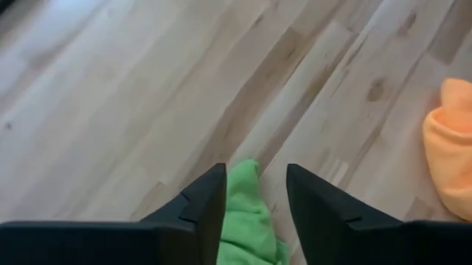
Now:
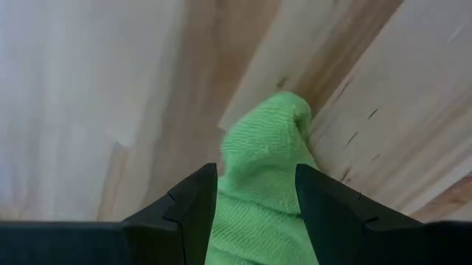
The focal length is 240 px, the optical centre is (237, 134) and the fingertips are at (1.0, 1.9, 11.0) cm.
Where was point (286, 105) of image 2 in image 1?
[251, 165]
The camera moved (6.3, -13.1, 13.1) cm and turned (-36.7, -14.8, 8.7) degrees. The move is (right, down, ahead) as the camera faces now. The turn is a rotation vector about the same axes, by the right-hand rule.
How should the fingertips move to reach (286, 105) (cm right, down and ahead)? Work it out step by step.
Same point in image 1: (251, 165)
Lens distortion: small
Without the rotation = (251, 165) rotated by (36.7, 14.8, -8.7) degrees = (317, -13)
Shift in y = -13 - 105 = -118 px
Pixels from centre = -13 - 134 = -147 px
Depth = (focal length * move down - pixels from centre * move ahead) / shift = (240 * (-13.1) - (-147) * 13.1) / (-118) = (-3144 - (-1925.7)) / (-118) = -1218.3 / (-118) = 10.3 cm
Right of the camera = (x - centre x) * depth / focal length = (286 - 237) * 10.3 / 240 = 2.1 cm
Down from the camera = (y - centre y) * depth / focal length = (105 - 134) * 10.3 / 240 = -1.2 cm
Offset = (right, down, depth) - fingertips = (2.1, -1.2, 10.3) - (1.0, 1.9, 11.0) = (1.1, -3.1, -0.7) cm
Between the fingers? no
